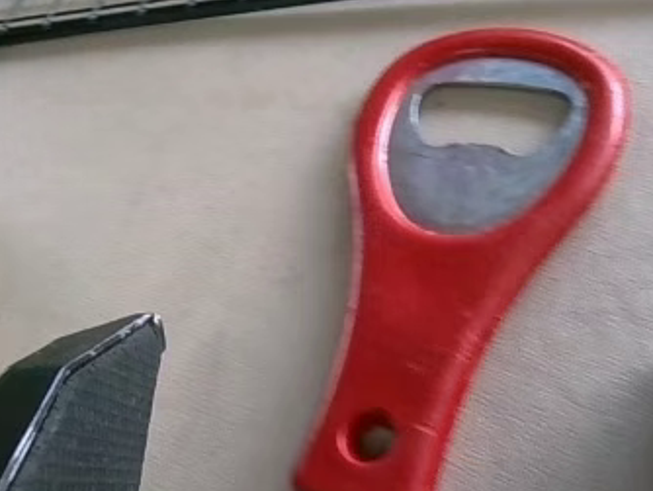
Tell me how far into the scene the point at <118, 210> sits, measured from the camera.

As far as I can tell, the point at <118, 210> is 14.9 cm from the camera.

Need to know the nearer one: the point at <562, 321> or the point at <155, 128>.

In this photo, of the point at <562, 321> and the point at <155, 128>, the one closer to the camera is the point at <562, 321>.

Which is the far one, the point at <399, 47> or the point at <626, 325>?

Seen from the camera, of the point at <399, 47> and the point at <626, 325> the further one is the point at <399, 47>.

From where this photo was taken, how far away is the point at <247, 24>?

The z-distance from the camera to the point at <247, 24> is 16.6 cm.

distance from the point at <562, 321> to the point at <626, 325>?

The real-world distance between the point at <562, 321> and the point at <626, 325> is approximately 0.9 cm.

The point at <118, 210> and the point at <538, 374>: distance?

The distance separating the point at <118, 210> and the point at <538, 374> is roughly 8.5 cm.

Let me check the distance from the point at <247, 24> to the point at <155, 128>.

The estimated distance from the point at <155, 128> to the point at <247, 24> is 3.0 cm.

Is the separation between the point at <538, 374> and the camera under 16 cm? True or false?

True

